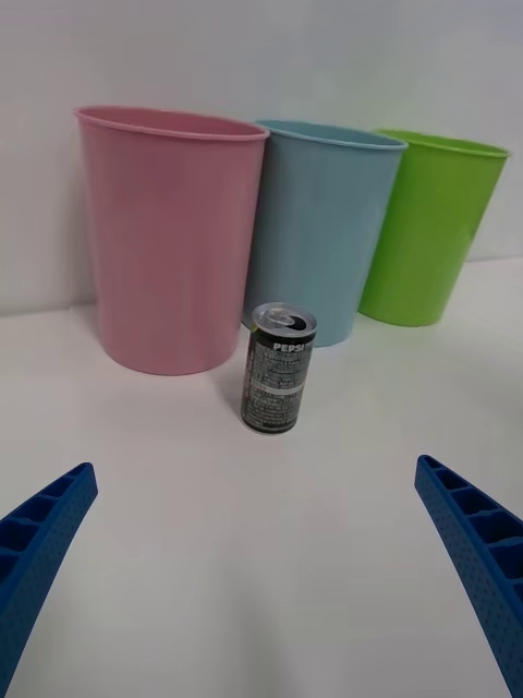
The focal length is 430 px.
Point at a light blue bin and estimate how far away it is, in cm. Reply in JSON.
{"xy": [315, 225], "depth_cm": 42.5}
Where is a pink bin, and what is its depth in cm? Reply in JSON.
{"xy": [169, 233], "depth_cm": 35.2}
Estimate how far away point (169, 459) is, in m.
0.337
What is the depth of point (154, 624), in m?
0.232
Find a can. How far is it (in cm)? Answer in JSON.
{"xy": [280, 368], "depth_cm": 33.5}
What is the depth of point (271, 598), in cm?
25.0
